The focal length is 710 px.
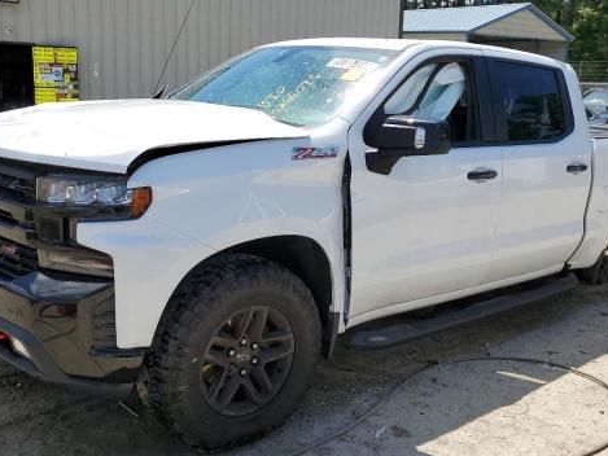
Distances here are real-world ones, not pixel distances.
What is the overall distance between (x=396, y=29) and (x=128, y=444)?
19.8 meters

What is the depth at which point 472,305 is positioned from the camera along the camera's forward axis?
465 cm

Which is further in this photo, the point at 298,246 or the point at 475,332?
the point at 475,332

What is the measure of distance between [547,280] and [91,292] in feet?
12.5

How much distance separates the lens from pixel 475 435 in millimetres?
3608

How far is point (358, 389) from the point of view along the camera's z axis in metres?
4.08

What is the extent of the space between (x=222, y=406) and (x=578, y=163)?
3.07 meters

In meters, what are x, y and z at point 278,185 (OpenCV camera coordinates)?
(-0.12, -0.19, 3.19)

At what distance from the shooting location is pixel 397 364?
4482 mm

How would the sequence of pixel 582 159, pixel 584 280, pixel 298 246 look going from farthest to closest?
pixel 584 280, pixel 582 159, pixel 298 246

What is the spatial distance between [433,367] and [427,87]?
171 cm

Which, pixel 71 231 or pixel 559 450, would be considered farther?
pixel 559 450

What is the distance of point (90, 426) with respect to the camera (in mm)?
3485

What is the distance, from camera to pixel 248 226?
122 inches

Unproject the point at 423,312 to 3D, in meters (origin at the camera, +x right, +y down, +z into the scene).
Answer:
(0.74, 0.53, 4.40)

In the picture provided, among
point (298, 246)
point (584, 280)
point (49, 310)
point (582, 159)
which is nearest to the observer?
point (49, 310)

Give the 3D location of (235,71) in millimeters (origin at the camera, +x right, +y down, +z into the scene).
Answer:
(-431, -977, 4458)

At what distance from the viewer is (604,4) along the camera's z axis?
4814 cm

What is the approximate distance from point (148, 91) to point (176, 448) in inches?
570

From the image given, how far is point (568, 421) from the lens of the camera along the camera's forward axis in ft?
12.5

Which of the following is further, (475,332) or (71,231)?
(475,332)

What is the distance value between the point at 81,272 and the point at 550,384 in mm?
2908

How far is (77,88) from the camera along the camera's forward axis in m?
15.6
